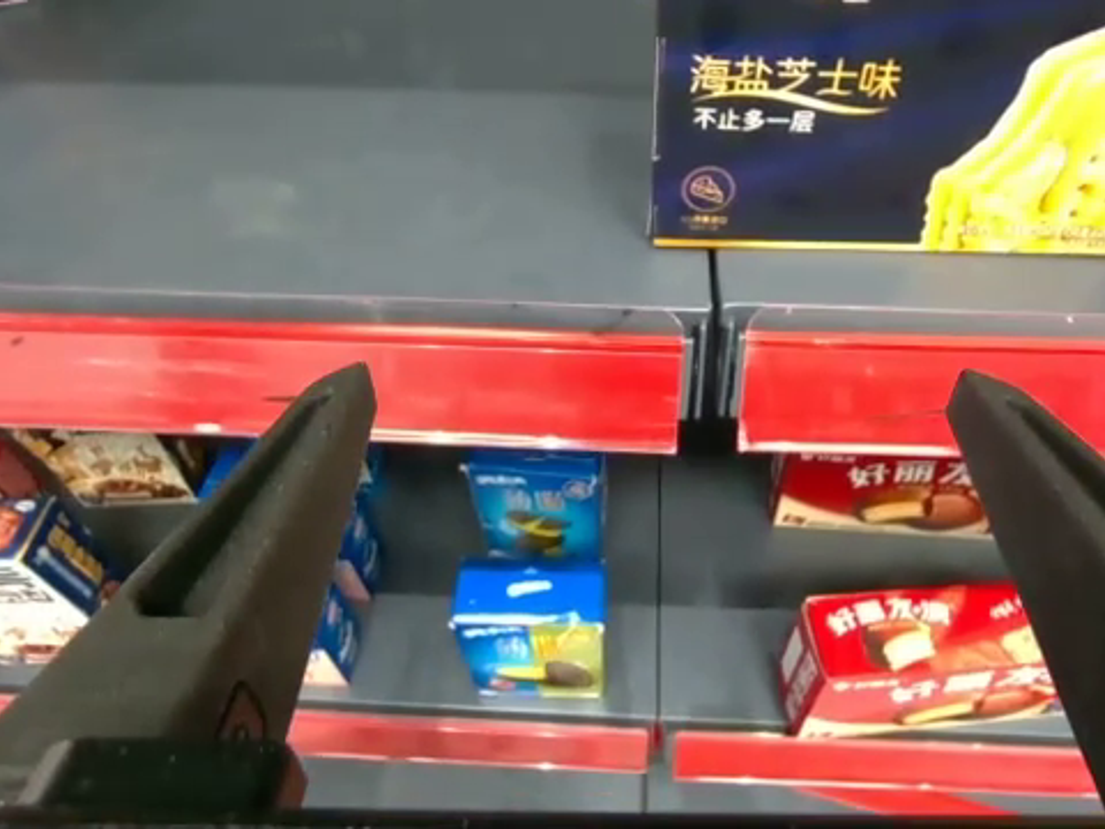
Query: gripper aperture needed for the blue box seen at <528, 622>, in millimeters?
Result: ~96 mm
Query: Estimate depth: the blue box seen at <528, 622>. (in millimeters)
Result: ~471 mm
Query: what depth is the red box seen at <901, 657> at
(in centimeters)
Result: ~47.0 cm
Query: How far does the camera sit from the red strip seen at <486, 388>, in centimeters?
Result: ~24.8 cm
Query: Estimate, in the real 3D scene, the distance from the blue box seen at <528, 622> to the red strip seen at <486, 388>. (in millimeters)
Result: ~263 mm
